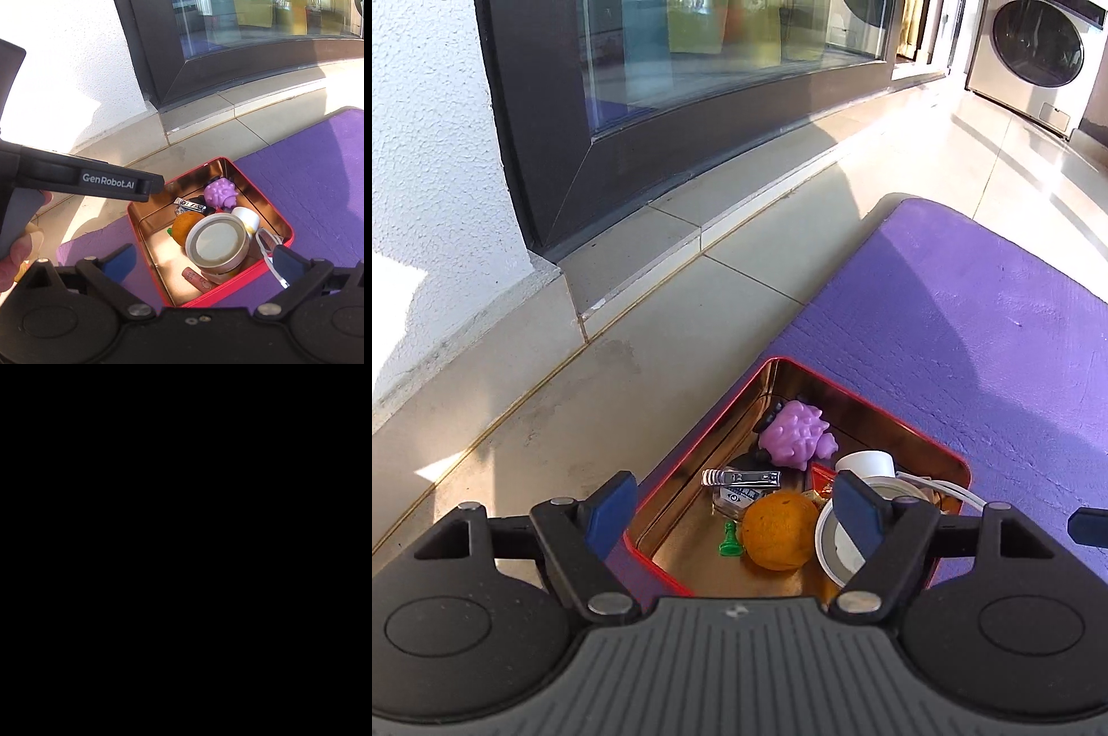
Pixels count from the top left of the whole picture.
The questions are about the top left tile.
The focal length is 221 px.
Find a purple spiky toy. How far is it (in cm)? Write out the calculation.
Location: (220, 194)
Opposite edges: (205, 201), (235, 189)
Span in pixels = √((235 − 205)² + (201 − 189)²) = 32 px
Physical span ≈ 5.0 cm
Depth = focal length × physical span ÷ span in pixels = 221 × 5.0 ÷ 32 = 34.5 cm
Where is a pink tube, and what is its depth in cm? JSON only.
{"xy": [197, 280], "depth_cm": 27.8}
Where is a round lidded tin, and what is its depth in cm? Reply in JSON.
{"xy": [217, 244], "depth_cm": 25.6}
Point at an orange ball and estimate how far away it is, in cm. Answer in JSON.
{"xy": [185, 227], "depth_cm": 29.5}
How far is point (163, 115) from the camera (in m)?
0.550
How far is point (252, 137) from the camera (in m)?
0.506
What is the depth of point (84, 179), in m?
0.107
